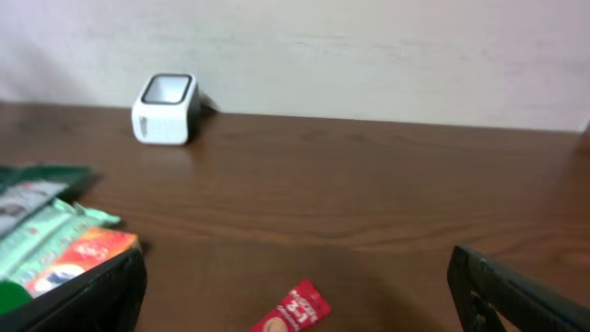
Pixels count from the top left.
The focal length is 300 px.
Robot: what's my move to the red packet @ (304, 307) in my own frame, on all axes? Tell me briefly.
Answer: The move is 1.0 cm to the right, 14.5 cm down and 10.9 cm forward.
